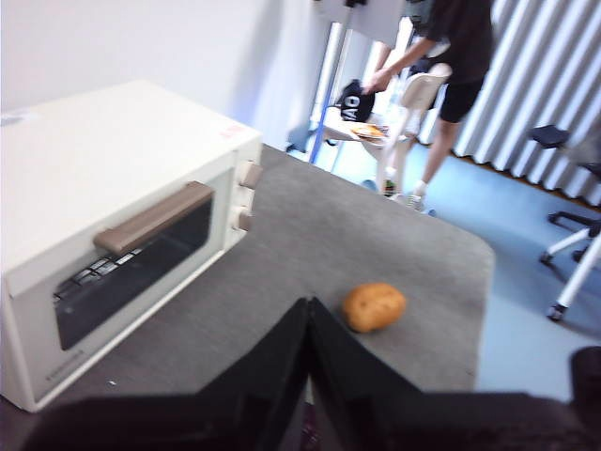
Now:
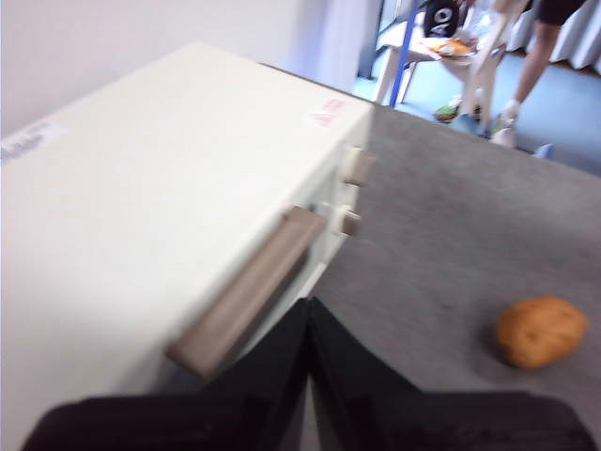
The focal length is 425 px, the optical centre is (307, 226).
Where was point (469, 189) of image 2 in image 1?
[347, 219]
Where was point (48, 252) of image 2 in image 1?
[22, 177]
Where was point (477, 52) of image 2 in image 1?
[388, 137]
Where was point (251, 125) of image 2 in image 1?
[173, 131]
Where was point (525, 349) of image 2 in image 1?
[358, 313]
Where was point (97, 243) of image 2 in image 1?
[56, 177]
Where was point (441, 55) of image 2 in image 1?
[359, 136]
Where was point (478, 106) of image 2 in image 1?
[391, 184]
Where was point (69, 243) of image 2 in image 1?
[37, 174]
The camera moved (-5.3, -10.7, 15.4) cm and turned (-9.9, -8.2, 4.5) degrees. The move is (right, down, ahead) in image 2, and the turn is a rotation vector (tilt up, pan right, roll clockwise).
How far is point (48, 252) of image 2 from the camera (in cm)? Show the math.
In image 1: (22, 177)
Lens distortion: small
Corrected for the turn = (22, 177) rotated by (9.9, 8.2, -4.5) degrees = (91, 127)
Parallax in y = 127 - 252 = -125 px
Pixels from centre = 127 - 226 = -99 px
Depth = (focal length * move down - pixels from centre * move ahead) / parallax = (425 * (-10.7) - (-99) * 15.4) / (-125) = (-4547.5 - (-1524.6)) / (-125) = -3022.9 / (-125) = 24.2 cm
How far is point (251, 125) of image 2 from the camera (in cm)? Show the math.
In image 1: (173, 131)
Lens distortion: small
Corrected for the turn = (173, 131) rotated by (9.9, 8.2, -4.5) degrees = (222, 64)
Parallax in y = 64 - 125 = -61 px
Pixels from centre = 64 - 226 = -162 px
Depth = (focal length * move down - pixels from centre * move ahead) / parallax = (425 * (-10.7) - (-162) * 15.4) / (-61) = (-4547.5 - (-2494.8)) / (-61) = -2052.7 / (-61) = 33.7 cm
